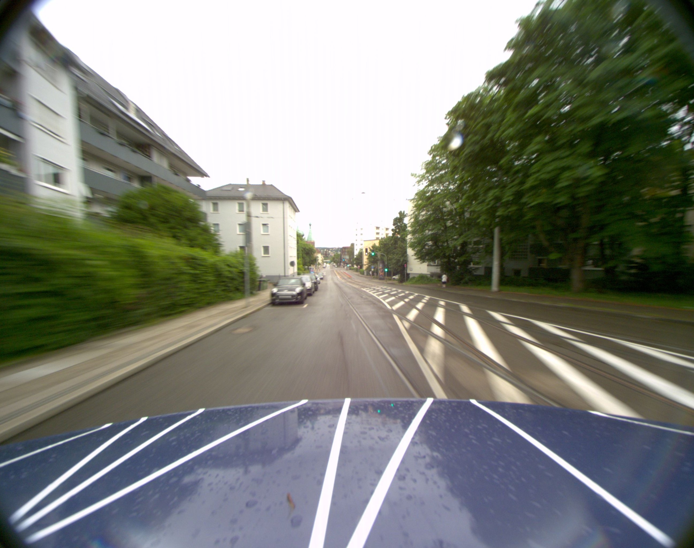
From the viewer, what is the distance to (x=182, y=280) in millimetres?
8626

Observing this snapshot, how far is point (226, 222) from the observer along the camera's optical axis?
35911 mm

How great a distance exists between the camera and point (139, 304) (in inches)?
266

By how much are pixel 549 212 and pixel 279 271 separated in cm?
3204

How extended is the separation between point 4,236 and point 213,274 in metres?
7.53

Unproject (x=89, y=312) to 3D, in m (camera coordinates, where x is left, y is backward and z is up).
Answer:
(5.69, -5.35, -0.79)

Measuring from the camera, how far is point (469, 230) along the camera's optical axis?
2413 centimetres

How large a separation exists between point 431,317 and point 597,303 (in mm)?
9761

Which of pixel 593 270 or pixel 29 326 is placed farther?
pixel 593 270

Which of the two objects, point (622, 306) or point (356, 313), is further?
point (622, 306)

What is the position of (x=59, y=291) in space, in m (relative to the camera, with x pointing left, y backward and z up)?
(5.25, -4.43, -0.27)

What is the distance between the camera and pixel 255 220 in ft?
119

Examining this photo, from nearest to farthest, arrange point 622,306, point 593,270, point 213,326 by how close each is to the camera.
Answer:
point 213,326, point 622,306, point 593,270

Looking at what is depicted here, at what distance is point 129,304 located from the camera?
6370 mm

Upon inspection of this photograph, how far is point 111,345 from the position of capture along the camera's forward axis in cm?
551

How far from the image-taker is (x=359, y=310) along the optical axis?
11.0 meters

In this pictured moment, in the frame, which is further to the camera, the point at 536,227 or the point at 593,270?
the point at 593,270

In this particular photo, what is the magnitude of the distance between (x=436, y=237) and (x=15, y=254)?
27.4m

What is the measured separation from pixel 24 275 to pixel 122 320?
2.50 m

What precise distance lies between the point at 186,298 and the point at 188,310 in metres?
0.94

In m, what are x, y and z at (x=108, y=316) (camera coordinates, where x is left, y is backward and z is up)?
(5.84, -5.93, -0.97)

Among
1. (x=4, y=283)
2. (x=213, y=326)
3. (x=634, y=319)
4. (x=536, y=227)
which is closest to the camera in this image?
(x=4, y=283)

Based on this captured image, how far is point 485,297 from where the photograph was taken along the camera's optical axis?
55.5ft
